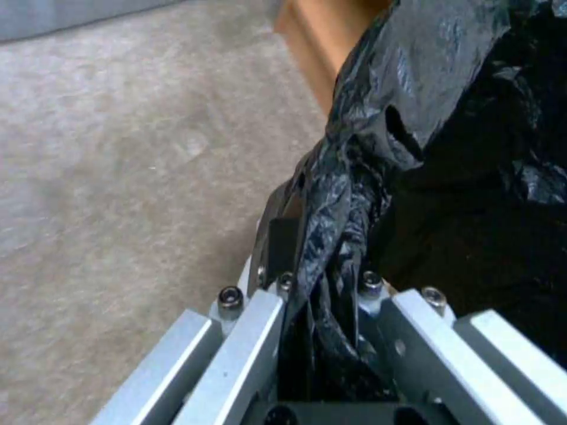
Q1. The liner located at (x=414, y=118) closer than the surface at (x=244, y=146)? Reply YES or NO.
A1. YES

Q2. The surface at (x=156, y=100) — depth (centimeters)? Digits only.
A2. 39

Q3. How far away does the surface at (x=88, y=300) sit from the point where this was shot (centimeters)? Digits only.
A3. 29

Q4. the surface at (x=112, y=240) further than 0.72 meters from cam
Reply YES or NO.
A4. NO

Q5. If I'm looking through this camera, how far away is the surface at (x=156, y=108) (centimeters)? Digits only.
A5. 39

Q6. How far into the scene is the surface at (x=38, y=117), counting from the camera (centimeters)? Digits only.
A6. 32

